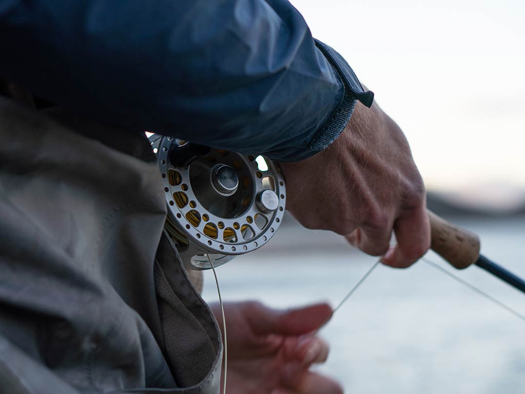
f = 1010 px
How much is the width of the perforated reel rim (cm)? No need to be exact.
8
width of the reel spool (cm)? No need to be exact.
10
